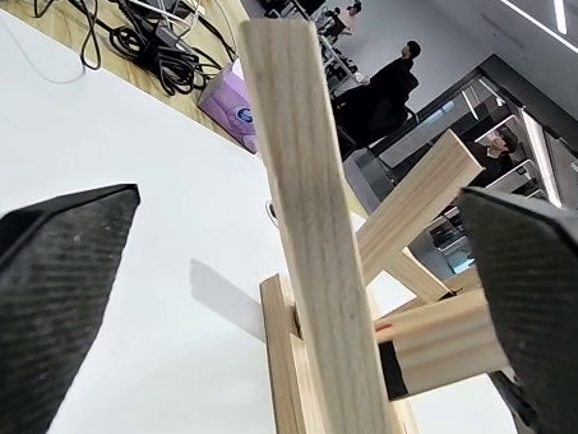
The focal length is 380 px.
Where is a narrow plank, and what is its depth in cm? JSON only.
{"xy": [282, 54], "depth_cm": 8.2}
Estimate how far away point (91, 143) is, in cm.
35.3
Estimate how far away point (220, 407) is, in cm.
27.9
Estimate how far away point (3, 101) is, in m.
0.302
